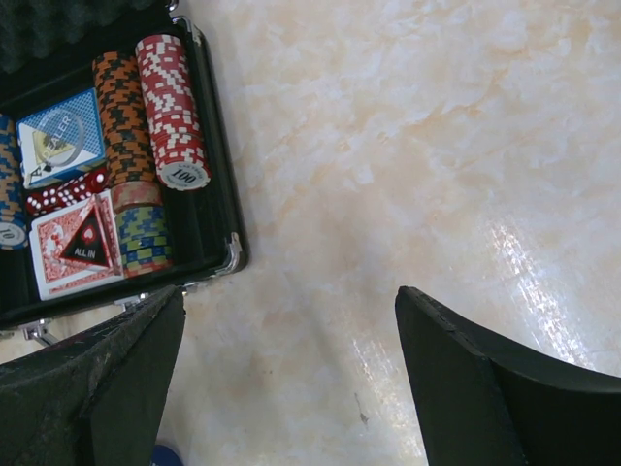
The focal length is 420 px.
point (159, 414)/point (371, 410) closer to camera - point (159, 414)
point (529, 40) camera distance - 0.287 metres
point (461, 420) depth (from camera) - 0.092 metres
camera range to point (185, 156) - 0.306 metres
distance camera to point (254, 119) - 0.340 metres
